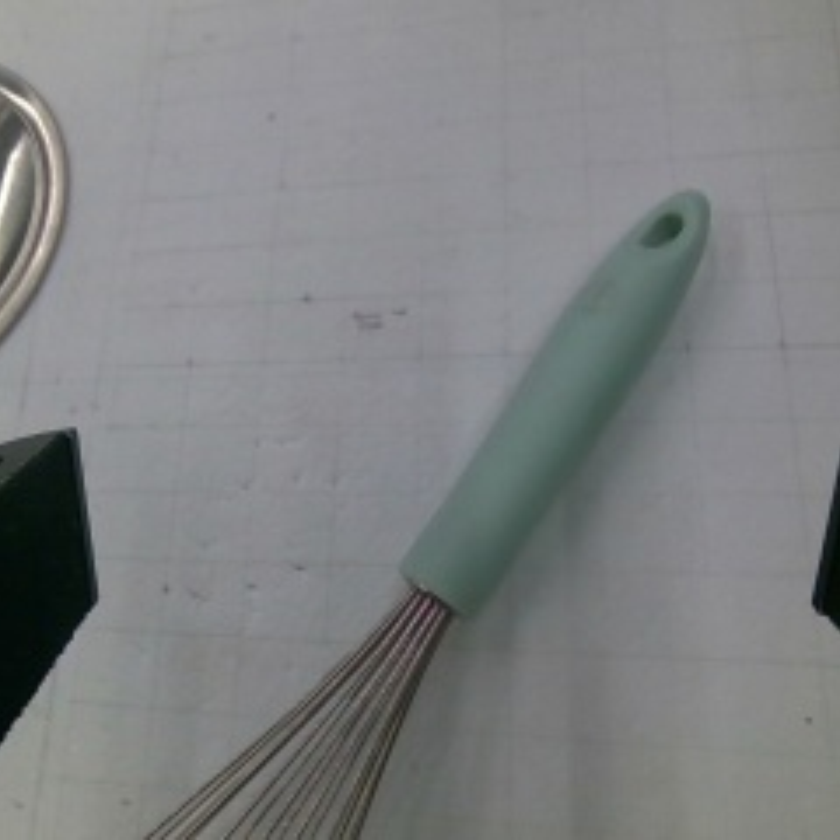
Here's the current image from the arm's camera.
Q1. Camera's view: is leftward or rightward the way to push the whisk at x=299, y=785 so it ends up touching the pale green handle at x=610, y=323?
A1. Rightward

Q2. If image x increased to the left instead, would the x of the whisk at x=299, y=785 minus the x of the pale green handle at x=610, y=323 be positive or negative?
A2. Positive

